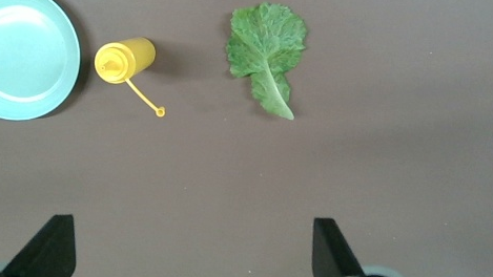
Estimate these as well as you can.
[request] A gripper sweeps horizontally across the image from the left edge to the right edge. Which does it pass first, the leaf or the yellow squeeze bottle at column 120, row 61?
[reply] The yellow squeeze bottle.
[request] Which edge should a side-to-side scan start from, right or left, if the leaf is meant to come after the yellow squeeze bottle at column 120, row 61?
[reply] Left.
